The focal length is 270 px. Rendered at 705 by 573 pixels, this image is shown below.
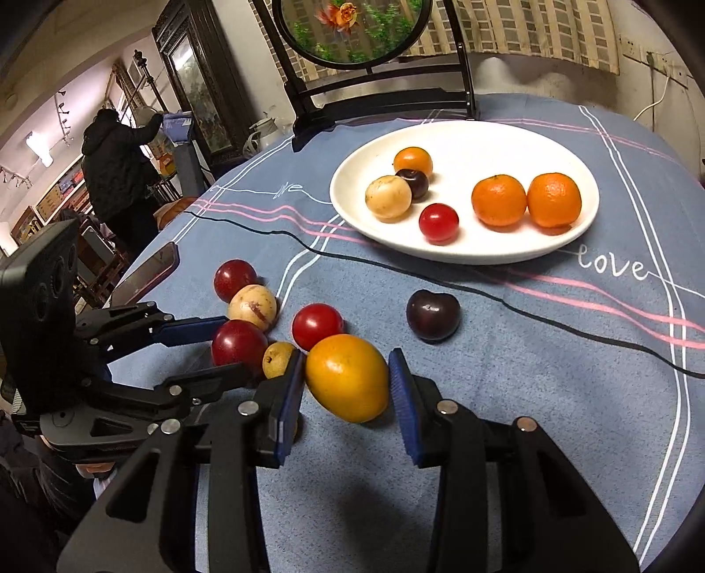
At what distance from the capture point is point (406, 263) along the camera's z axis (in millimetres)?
195

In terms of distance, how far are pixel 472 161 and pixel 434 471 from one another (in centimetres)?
28.9

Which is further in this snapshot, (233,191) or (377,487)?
(233,191)

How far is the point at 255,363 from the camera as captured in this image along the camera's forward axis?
15.6cm

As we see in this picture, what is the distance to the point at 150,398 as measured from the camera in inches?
3.96

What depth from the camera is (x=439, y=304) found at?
142mm

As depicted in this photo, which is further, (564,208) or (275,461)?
(564,208)

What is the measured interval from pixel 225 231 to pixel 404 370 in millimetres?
317

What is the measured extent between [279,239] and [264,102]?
1529mm

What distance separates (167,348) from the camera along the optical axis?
0.722ft

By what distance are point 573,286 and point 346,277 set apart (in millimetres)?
167

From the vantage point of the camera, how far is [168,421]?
0.064 m

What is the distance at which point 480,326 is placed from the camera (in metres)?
0.143

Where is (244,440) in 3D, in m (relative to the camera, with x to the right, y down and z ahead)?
(-0.029, 0.042, 0.063)

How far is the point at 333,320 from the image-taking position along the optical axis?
0.159 metres

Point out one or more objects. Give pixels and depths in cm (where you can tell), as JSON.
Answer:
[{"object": "orange fruit", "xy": [347, 377], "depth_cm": 10.3}, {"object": "person", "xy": [115, 176]}]

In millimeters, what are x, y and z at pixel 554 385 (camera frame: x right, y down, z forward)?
(106, 50, 104)

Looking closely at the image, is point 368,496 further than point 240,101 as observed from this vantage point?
No
